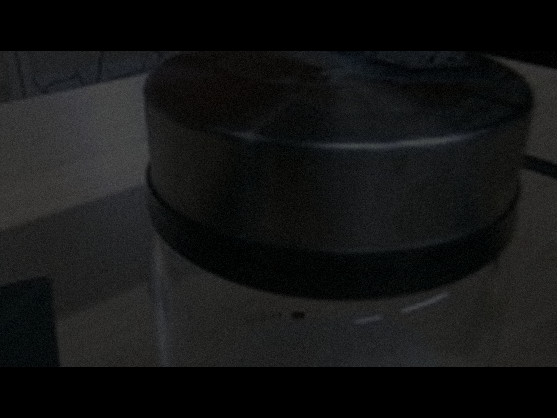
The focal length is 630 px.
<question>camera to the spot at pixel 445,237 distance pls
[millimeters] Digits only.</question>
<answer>97</answer>
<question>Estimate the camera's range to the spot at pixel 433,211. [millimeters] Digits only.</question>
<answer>93</answer>
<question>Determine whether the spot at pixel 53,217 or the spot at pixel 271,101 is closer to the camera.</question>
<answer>spot at pixel 271,101</answer>
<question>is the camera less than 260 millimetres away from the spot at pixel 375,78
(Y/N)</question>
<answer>Y</answer>
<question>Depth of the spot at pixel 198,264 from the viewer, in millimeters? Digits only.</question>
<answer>102</answer>
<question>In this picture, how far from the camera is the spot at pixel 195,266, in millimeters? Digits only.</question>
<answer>103</answer>
